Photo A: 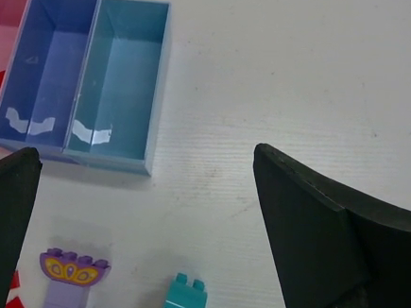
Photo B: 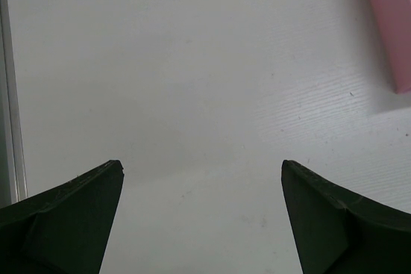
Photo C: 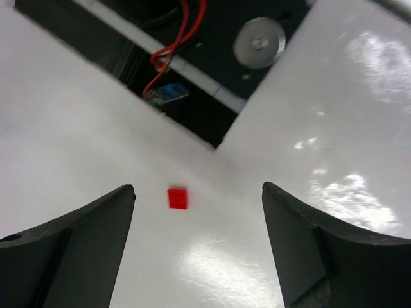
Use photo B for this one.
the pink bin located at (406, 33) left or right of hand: right
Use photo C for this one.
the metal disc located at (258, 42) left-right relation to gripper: right
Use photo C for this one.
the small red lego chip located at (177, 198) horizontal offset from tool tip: left by 0.018 meters
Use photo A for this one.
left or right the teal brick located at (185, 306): right
